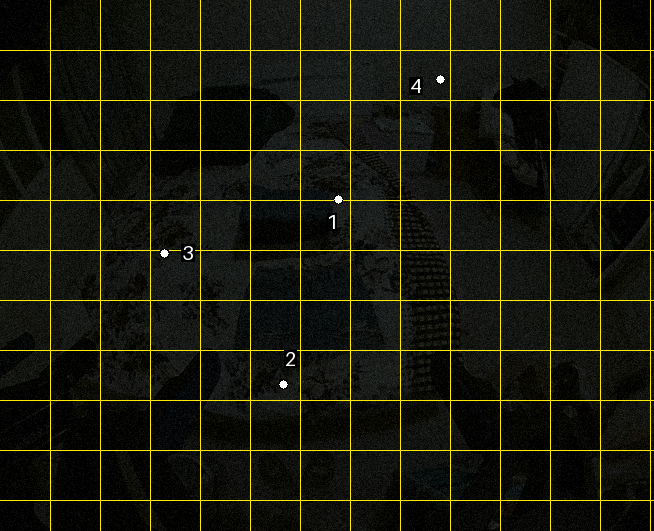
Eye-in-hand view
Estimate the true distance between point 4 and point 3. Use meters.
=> 2.51 metres
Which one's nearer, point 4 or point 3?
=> point 3
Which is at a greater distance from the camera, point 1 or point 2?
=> point 1
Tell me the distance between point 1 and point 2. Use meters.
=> 0.84 metres
